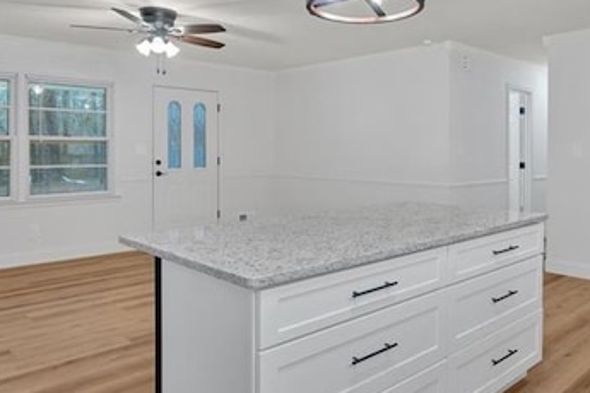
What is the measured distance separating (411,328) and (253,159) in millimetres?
5771

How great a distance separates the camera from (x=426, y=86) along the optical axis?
5.51 meters

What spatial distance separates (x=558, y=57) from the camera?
4.77 metres

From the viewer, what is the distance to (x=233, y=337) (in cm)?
162

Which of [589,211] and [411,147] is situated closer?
[589,211]

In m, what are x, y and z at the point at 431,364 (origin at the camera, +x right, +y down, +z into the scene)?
(0.55, 0.67, 2.08)

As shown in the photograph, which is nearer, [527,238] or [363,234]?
[363,234]

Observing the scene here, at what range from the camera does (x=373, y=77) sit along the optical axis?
20.1 feet

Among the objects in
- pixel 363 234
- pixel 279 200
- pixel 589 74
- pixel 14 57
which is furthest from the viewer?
pixel 279 200

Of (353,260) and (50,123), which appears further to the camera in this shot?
(50,123)

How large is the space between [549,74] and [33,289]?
5153 mm

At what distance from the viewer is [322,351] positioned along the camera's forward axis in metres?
1.70

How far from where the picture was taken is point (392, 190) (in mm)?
6007

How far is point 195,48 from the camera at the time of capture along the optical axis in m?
6.08

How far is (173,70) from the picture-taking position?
22.1ft

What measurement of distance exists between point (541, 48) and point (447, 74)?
1.22 m

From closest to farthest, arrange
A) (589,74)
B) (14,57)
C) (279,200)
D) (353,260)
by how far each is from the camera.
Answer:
(353,260)
(589,74)
(14,57)
(279,200)

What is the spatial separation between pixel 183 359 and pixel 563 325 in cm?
279

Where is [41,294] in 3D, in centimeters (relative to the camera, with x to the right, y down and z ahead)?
(-207, 80, 475)

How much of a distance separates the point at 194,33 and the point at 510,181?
4287 millimetres

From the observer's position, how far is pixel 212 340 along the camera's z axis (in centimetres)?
172

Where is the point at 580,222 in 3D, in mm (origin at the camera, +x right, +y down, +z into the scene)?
(2716, 255, 4703)

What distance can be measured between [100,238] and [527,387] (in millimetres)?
5043
